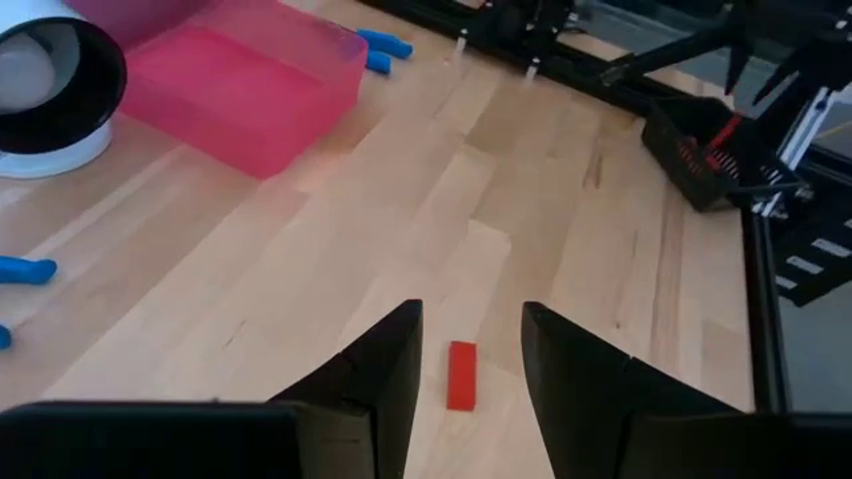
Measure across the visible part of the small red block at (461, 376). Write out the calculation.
Actual size ~ 4.9 cm
Edge pixels: (461, 342), (461, 410)
Apparent size = 410 - 342 = 68 px
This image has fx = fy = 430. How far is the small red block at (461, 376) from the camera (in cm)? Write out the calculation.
Depth = focal length * actual size / apparent size = 430 * 4.9 / 68 = 31.0 cm
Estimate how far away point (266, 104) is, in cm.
46.6
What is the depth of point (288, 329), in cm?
32.0
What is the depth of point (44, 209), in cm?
34.2
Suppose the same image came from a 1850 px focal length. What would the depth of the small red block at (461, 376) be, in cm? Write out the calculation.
Depth = focal length * actual size / apparent size = 1850 * 4.9 / 68 = 133.3 cm
